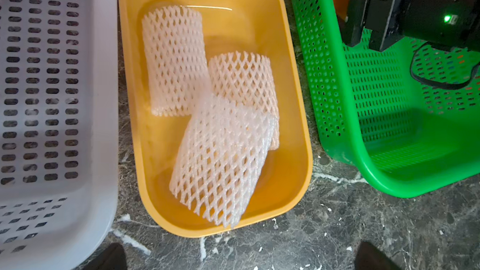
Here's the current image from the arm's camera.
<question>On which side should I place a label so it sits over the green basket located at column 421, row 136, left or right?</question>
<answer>Right</answer>
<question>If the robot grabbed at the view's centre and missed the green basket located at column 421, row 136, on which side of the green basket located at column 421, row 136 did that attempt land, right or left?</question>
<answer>Left</answer>
